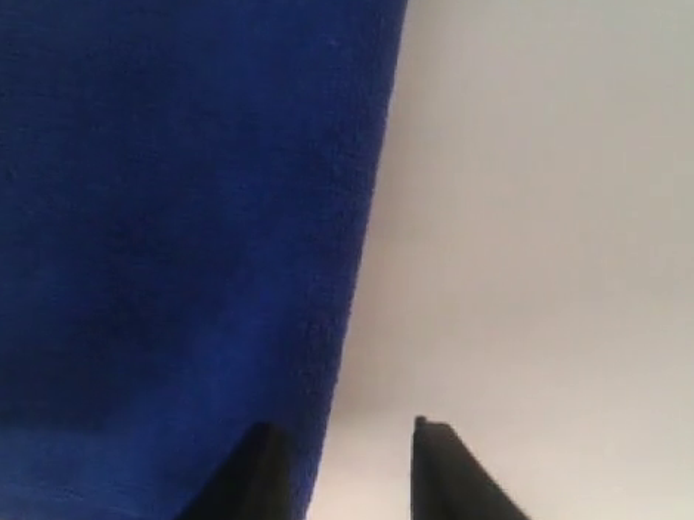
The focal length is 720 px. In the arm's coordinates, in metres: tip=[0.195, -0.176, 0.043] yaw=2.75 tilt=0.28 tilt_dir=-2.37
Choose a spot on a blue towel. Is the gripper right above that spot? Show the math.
Blue towel: at (124, 151)
Spot straight below the gripper: (335, 432)
Error right in the picture ~ -0.038 m
Error up in the picture ~ 0.053 m
Picture right, in the arm's axes = (cos(yaw), sin(yaw)) = (cos(2.75), sin(2.75)) = (-0.924, 0.382)
Picture up, in the arm's axes = (-sin(yaw), cos(yaw)) = (-0.382, -0.924)
Move = error right * picture right + error up * picture up = -0.038 * (-0.924, 0.382) + 0.053 * (-0.382, -0.924) = (0.015, -0.063) m
New position = tip + move = (0.195, -0.176) + (0.015, -0.063) = (0.210, -0.239) m
Distance to move = sqrt(0.015**2 + (-0.063)**2) = 0.065 m
Lined up (within 0.02 m)? 0.065 >= 0.02, so no
